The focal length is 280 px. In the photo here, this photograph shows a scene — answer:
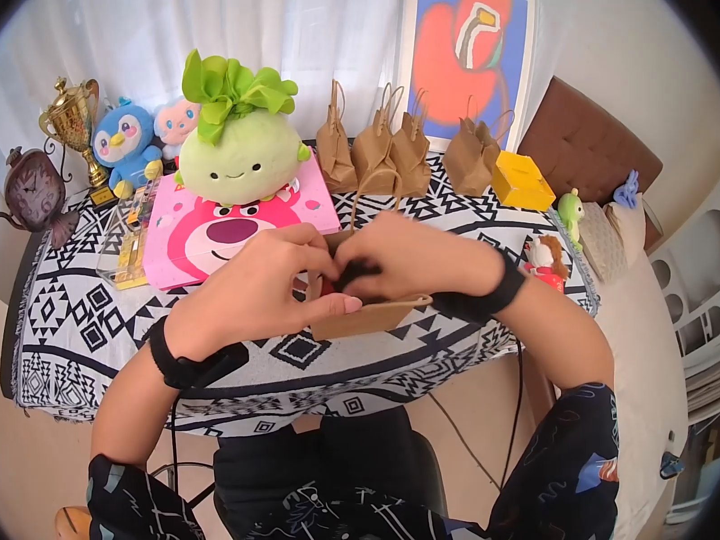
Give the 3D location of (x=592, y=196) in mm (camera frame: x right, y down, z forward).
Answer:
(1180, -377, 992)

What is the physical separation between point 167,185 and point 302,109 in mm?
334

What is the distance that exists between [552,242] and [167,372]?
2.102 ft

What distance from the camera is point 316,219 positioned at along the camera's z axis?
0.409 metres

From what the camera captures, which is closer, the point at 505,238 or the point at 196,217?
the point at 196,217

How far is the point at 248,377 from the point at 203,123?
33.6 centimetres

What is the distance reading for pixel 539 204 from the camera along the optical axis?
0.647 m

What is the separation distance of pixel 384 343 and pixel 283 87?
37.9cm

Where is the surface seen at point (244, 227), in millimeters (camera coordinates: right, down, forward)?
(-170, -64, 384)

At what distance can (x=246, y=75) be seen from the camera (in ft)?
0.865

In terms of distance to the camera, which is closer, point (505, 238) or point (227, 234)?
point (227, 234)

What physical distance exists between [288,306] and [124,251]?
410 millimetres

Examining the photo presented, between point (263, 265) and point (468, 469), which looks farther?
point (468, 469)

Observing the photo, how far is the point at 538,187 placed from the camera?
0.641m

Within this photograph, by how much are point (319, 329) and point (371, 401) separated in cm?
21.9

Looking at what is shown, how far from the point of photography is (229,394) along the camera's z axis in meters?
0.325

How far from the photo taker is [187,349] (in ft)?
0.571

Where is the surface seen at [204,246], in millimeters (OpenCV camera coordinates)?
(-223, -36, 354)

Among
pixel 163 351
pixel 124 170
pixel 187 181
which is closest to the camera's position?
pixel 163 351

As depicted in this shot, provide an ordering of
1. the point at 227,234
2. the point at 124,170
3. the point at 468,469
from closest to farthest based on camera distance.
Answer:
the point at 227,234
the point at 124,170
the point at 468,469

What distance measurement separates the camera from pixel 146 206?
399mm

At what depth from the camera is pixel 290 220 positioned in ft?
1.326

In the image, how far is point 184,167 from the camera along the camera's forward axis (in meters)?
0.303
